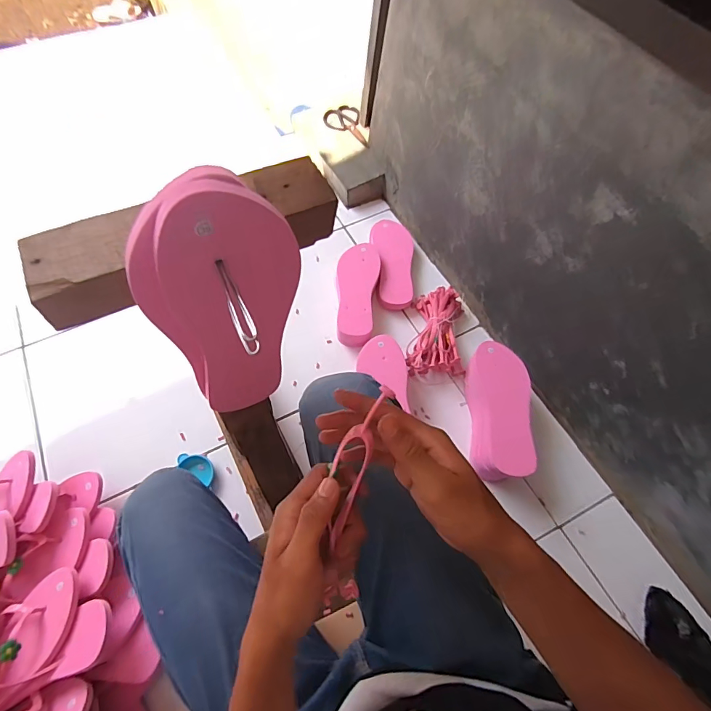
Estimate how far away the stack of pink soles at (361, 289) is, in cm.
92.3
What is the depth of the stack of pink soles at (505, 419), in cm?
76.9
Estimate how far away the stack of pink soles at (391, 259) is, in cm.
96.5
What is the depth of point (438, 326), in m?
0.841
